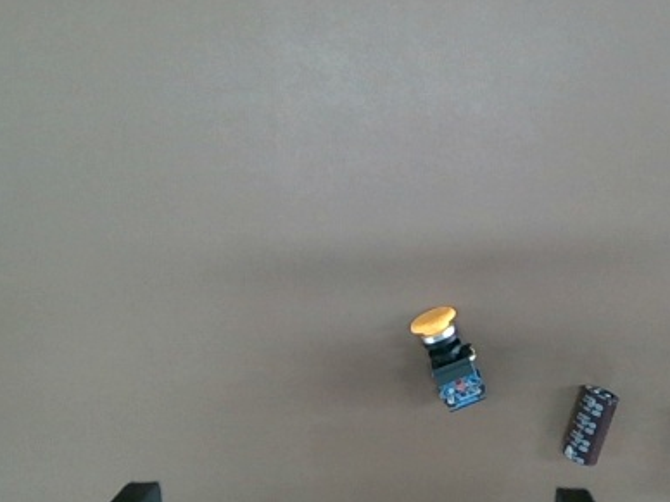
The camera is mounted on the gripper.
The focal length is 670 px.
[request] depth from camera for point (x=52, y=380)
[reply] approx. 59.7 cm
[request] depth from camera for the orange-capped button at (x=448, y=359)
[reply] approx. 53.5 cm
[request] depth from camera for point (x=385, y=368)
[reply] approx. 56.5 cm
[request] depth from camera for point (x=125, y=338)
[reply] approx. 58.5 cm
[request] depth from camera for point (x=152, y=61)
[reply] approx. 54.9 cm
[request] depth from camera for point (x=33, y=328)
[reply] approx. 59.2 cm
